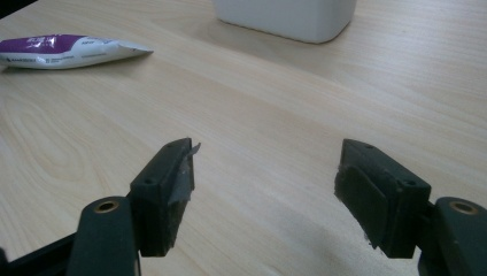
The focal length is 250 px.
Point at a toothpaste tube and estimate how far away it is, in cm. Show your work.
Pixel: (54, 51)
Edge pixels: (76, 36), (76, 67)
Size in pixels = 67 - 36 = 31 px
Actual size ≈ 3.2 cm
Depth = focal length × actual size / size in pixels = 250 × 3.2 / 31 = 25.8 cm
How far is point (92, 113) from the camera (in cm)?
22.4
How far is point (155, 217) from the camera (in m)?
0.067
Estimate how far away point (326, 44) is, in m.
0.227
